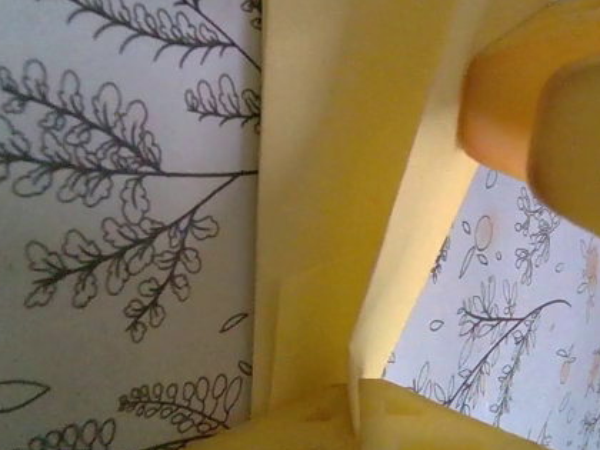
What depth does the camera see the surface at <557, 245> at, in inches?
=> 6.9 inches.
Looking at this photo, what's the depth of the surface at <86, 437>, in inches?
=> 2.7 inches.
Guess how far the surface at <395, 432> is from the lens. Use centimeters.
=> 7.3 centimeters.
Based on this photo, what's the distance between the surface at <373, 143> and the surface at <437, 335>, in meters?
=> 0.055 meters.
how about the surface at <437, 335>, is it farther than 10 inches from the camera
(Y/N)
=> N.
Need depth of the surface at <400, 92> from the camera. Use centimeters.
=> 9.0 centimeters.
